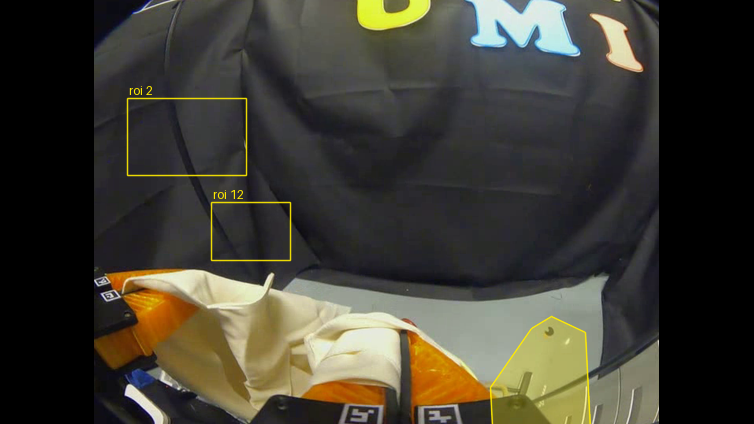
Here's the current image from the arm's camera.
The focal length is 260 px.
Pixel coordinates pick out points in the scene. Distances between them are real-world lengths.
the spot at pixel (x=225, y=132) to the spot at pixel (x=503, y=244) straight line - 110.9cm
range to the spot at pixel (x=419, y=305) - 92.7cm
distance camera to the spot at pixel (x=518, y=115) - 57.0cm
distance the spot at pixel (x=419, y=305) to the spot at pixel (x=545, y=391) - 62.3cm
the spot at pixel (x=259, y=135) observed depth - 84.9cm
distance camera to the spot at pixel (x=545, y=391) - 45.7cm
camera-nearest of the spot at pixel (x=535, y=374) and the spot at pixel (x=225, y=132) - the spot at pixel (x=535, y=374)
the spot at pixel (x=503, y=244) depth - 80.8cm
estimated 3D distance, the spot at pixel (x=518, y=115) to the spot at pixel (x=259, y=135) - 87.6cm
